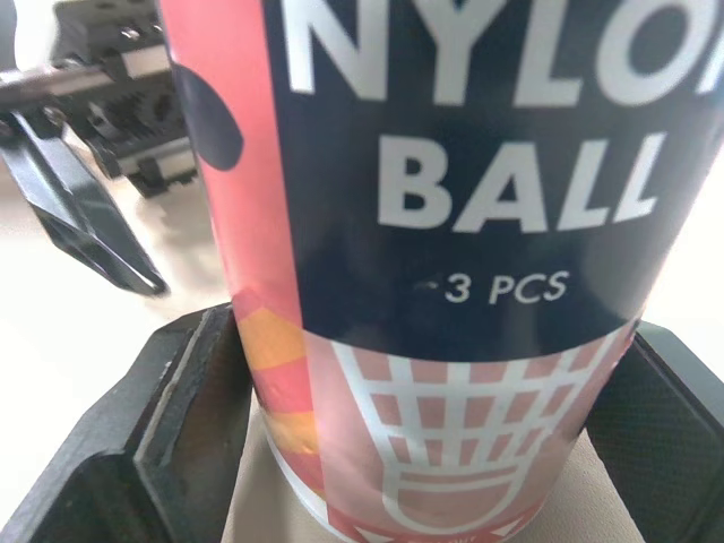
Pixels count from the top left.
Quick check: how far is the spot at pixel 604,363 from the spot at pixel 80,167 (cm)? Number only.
13
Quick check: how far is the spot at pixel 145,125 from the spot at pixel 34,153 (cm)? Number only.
4
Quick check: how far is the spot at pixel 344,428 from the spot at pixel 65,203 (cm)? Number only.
9
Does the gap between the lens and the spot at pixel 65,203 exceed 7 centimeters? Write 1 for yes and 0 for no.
1
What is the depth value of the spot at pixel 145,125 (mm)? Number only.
150
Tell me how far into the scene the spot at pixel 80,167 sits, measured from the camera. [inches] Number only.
4
